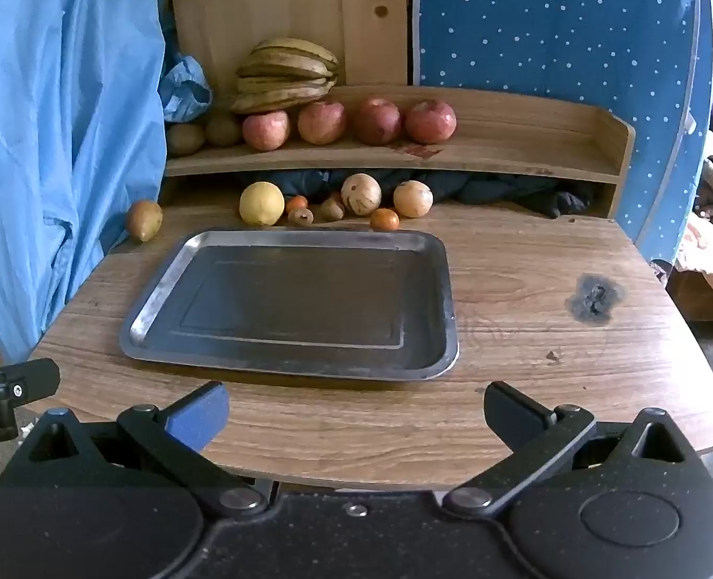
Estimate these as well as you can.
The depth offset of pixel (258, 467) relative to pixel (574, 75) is -0.195 m.
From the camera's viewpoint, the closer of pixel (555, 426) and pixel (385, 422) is pixel (555, 426).
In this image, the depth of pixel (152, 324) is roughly 0.349 m.
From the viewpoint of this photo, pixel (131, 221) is 0.439 m away.
